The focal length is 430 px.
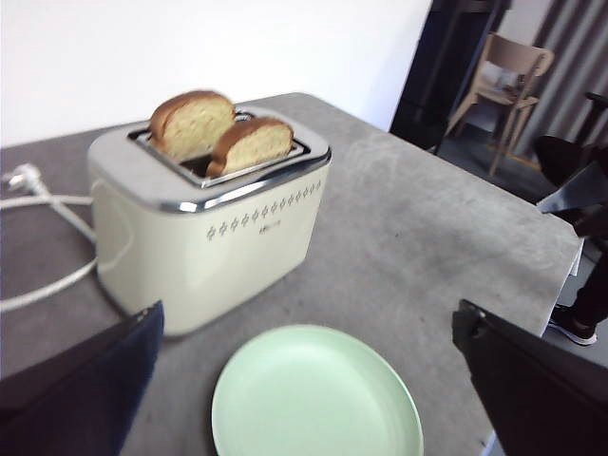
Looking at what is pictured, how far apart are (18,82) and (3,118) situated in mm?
62

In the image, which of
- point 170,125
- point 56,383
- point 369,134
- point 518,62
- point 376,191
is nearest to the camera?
point 56,383

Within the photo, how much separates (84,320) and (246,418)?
20.5cm

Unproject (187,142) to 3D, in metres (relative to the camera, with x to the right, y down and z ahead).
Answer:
(-0.128, -0.089, 0.448)

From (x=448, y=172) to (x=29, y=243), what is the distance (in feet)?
2.62

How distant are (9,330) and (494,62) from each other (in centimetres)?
287.5

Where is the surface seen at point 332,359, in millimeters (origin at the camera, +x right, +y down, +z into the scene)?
(24, 145, 477)

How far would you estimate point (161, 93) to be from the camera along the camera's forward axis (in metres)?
0.86

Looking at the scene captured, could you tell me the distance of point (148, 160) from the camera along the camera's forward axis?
0.41m

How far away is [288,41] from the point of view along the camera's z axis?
106.3 cm

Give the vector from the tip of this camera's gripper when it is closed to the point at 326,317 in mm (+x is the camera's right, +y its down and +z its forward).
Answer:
(19, 85, 405)

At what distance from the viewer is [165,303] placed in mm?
424

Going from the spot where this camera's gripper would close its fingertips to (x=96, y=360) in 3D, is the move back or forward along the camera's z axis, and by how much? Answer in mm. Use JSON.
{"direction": "back", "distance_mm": 37}

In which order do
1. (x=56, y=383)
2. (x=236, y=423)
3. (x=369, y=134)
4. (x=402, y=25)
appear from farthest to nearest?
(x=402, y=25), (x=369, y=134), (x=236, y=423), (x=56, y=383)

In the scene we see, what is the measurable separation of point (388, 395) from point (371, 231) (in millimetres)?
315

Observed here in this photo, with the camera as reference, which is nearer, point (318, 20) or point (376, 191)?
point (376, 191)

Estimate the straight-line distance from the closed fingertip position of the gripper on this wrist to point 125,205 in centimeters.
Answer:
29.6

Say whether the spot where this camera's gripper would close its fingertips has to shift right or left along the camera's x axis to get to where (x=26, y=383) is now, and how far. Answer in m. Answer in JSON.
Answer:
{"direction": "left", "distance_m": 0.055}

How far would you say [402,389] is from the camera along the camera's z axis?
450 millimetres

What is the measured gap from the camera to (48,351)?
42.6cm

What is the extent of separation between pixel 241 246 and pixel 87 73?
1.651 feet

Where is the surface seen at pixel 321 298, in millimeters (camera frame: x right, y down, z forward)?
(14, 92, 563)

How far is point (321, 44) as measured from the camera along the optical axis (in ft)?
3.83

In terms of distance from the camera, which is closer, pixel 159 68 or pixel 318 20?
pixel 159 68

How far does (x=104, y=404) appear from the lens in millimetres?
98

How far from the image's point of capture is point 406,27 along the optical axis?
1.47 meters

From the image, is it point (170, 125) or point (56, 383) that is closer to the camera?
point (56, 383)
